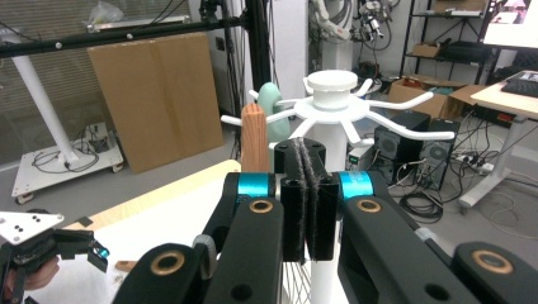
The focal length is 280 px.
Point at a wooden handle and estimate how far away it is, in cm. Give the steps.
Position in the image: (254, 148)
Opposite edges: (241, 138), (265, 138)
Size in pixels = 265 - 241 = 24 px
Real size: about 1.2 cm
Distance = focal length * real size / size in pixels = 280 * 1.2 / 24 = 14.0 cm
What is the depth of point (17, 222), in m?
0.382
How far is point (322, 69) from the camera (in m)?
3.160
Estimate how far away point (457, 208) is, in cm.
151.4
